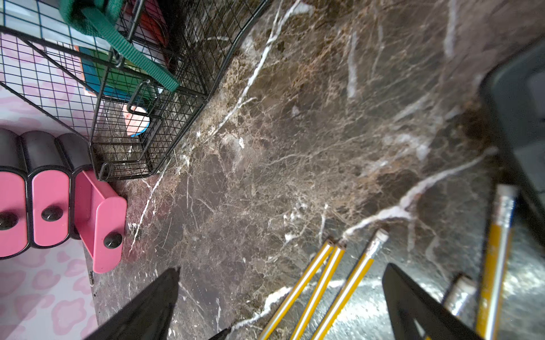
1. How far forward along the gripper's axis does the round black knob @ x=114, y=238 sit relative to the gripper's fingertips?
Roughly 22.9 cm ahead of the tips.
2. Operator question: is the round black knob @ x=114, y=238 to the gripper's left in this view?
Yes
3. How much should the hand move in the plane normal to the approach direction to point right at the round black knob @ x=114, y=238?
It's 32.7 cm to the left and 20.6 cm down.
